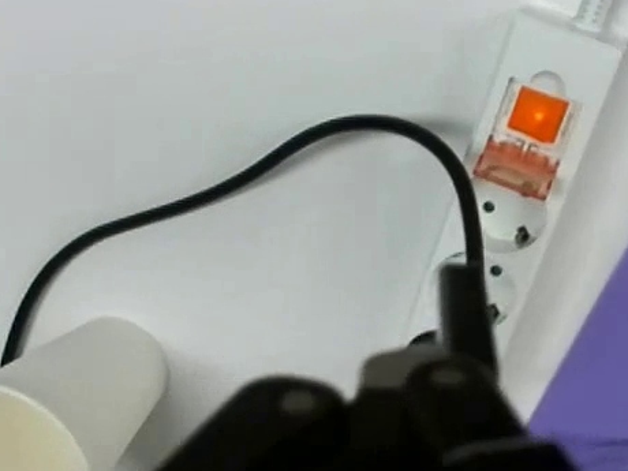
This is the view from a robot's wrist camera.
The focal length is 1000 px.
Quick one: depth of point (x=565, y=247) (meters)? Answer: 0.476 meters
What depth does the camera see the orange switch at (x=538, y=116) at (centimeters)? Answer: 42.3 centimeters
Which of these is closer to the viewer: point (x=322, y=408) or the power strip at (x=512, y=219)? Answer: point (x=322, y=408)
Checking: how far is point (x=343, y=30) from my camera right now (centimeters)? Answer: 47.5 centimeters
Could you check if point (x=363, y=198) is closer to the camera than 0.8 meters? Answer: yes
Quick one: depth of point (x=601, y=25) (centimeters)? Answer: 41.4 centimeters
